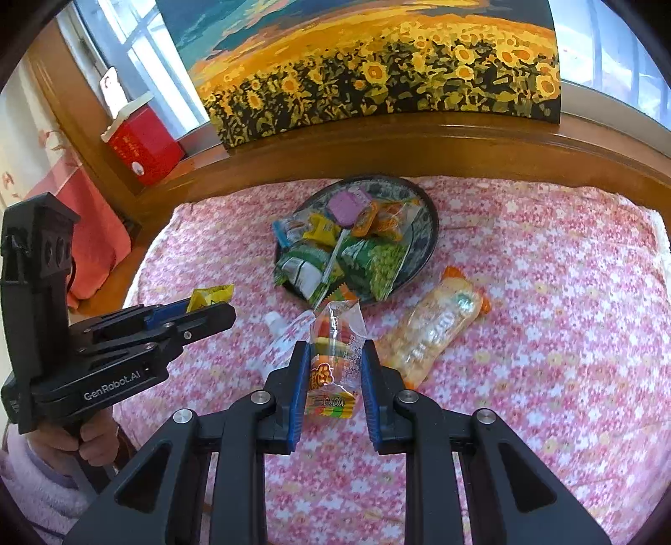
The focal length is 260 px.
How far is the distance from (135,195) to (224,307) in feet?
2.105

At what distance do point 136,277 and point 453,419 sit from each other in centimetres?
48.8

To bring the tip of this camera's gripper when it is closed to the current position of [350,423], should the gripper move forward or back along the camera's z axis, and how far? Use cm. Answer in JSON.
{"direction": "forward", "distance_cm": 4.3}

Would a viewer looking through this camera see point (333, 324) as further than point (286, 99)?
No

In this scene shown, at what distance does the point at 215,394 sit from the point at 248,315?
0.091m

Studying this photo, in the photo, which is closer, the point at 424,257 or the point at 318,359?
the point at 318,359

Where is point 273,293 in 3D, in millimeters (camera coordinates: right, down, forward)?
(-65, 13, 263)

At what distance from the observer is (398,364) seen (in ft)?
0.554

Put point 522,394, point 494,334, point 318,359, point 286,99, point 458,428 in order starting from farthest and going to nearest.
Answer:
point 286,99 → point 494,334 → point 522,394 → point 318,359 → point 458,428

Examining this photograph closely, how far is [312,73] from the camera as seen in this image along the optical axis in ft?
0.780

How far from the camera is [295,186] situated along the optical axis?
1.080 ft

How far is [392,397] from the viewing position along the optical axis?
79 millimetres

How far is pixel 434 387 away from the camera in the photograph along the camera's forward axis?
166 mm

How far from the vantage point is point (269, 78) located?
252 mm

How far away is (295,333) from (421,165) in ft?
0.728

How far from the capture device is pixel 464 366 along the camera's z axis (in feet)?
0.545

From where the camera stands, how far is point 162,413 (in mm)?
208

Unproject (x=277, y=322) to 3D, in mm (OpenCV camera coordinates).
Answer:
(-52, 37, 225)

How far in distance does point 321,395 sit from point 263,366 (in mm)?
97

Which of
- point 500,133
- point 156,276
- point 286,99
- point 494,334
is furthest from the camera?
point 156,276

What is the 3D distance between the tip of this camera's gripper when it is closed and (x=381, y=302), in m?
0.099

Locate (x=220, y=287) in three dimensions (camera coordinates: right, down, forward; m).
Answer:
(-0.083, 0.005, 0.173)

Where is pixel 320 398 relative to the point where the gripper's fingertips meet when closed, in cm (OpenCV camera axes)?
(-0.8, 1.5, -2.5)

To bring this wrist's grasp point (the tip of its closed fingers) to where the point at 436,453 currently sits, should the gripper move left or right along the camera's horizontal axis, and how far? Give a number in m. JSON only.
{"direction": "right", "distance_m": 0.025}

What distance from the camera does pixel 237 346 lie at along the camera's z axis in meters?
0.241

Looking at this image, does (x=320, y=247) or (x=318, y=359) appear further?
(x=320, y=247)

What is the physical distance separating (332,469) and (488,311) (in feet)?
0.556
